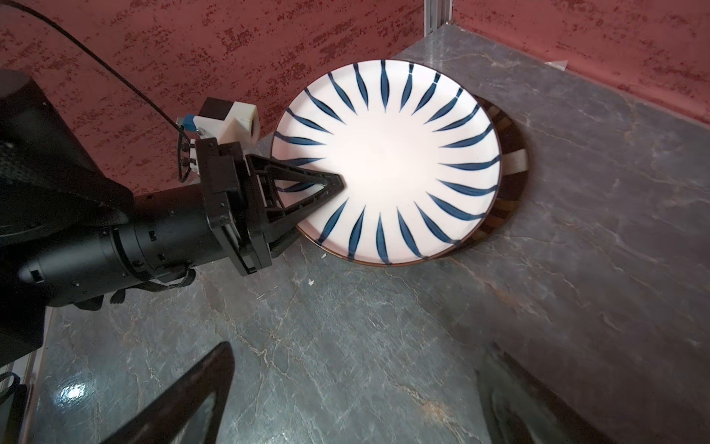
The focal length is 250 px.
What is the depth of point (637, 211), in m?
0.215
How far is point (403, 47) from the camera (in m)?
0.487
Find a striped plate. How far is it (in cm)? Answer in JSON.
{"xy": [383, 124], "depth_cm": 25.6}
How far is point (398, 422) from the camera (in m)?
0.184
